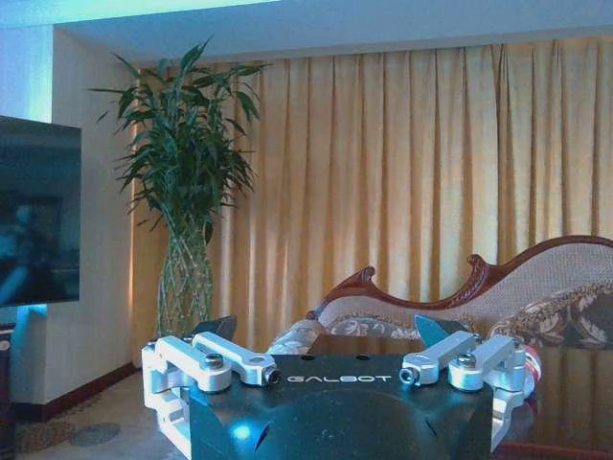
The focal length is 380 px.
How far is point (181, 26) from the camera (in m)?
2.18
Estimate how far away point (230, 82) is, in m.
2.81
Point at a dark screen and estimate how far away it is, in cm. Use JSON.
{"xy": [38, 211], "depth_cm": 194.0}
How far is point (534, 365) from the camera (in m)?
0.61
